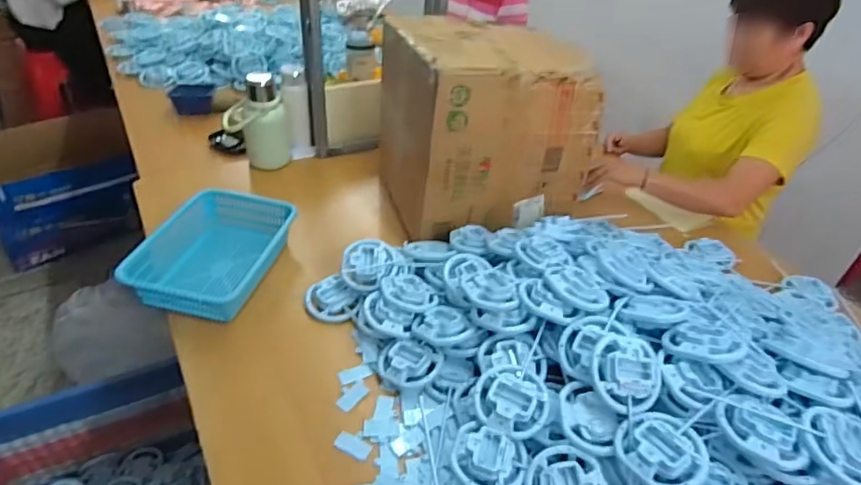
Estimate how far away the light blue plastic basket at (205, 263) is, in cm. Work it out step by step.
Opposite edges: (252, 194), (165, 310)
Physical size ≈ 27.5 cm
Size in pixels = sqrt((252 - 165)^2 + (310 - 194)^2) = 145 px
Focal length ≈ 520 px
Depth = focal length * physical size / size in pixels = 520 * 27.5 / 145 = 98.6 cm
